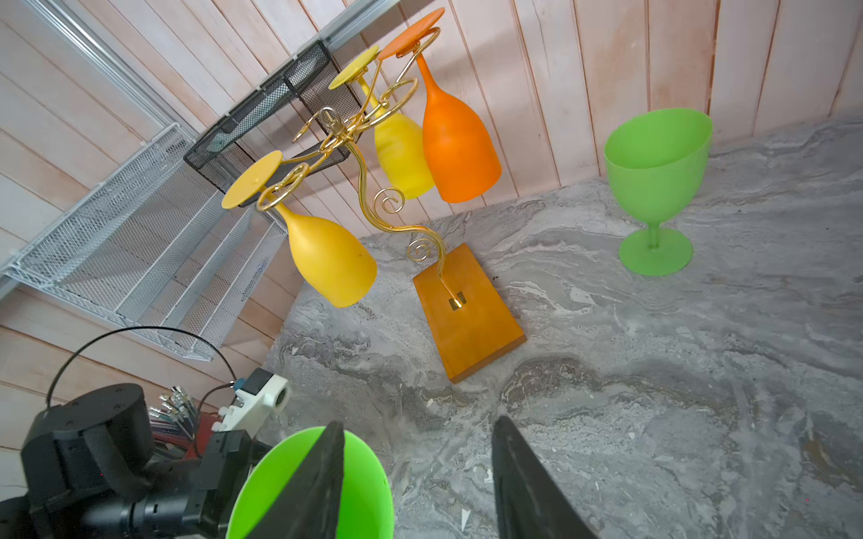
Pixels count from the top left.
- What advance is still needed to bring the fingertips level with the yellow disc seen at x=250, y=182 (cm)?
- 24.4 cm
- how do i move the hand so it points straight at the yellow disc seen at x=250, y=182, left/right and up/down
Report lengths in cm.
- left by 16.8 cm / up by 2.2 cm
